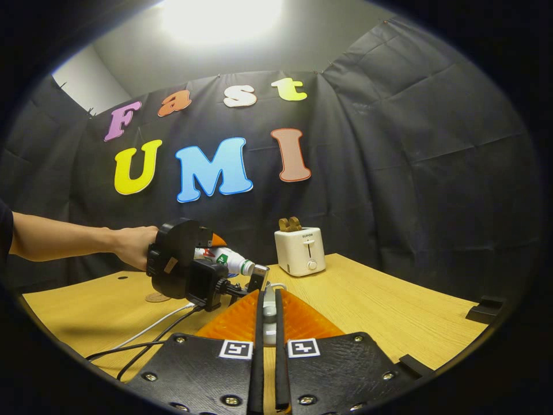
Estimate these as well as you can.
The Euclidean distance from the coaster near (x=158, y=297) to the teapot lid near (x=269, y=314) measures 52 centimetres.
The range from the camera to the teapot lid near (x=269, y=314) is 10 centimetres.
As the crow flies, the spot at pixel (x=204, y=158) to the spot at pixel (x=188, y=204) is 26 centimetres.
The coaster near (x=158, y=297) lies at roughly 41 centimetres from the camera.
By my estimate, the spot at pixel (x=364, y=264) is 70 centimetres from the camera.
The spot at pixel (x=228, y=338) sits 7 centimetres from the camera.
The spot at pixel (x=330, y=169) has a depth from the camera of 86 centimetres.
The camera sees the spot at pixel (x=188, y=204) at a depth of 77 centimetres.
